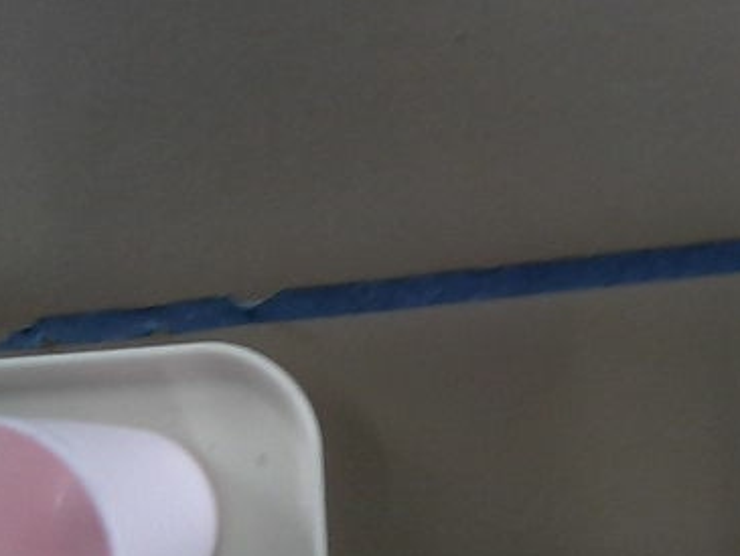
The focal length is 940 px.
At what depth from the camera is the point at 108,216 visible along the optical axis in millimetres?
310

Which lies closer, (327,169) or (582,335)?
(582,335)

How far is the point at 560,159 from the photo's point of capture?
282mm

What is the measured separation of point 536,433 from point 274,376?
0.08 metres

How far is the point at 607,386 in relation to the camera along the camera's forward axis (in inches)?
10.77

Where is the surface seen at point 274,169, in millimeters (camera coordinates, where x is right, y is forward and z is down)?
(-29, 300, -34)

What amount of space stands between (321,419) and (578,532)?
0.280 ft

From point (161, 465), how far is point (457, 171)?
121 mm

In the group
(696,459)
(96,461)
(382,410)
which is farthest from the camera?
(382,410)

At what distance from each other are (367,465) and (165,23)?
0.15m

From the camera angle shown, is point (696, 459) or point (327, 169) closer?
point (696, 459)

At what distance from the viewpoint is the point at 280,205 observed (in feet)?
0.98

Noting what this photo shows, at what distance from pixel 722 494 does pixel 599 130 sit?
11.5 centimetres

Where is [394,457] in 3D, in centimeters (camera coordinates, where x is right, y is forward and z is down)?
(0.7, 28.5, 5.5)

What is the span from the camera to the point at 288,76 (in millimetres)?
301

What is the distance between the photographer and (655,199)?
27.5 centimetres

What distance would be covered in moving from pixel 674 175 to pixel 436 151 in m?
0.07

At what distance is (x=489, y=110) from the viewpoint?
0.29m

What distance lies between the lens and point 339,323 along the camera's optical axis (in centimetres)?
29.2

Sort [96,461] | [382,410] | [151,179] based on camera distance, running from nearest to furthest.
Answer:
[96,461], [382,410], [151,179]

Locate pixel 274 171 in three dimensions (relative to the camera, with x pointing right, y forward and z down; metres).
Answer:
(-0.029, 0.300, -0.033)

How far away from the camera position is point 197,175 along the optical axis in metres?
0.30

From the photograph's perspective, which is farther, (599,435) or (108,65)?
(108,65)
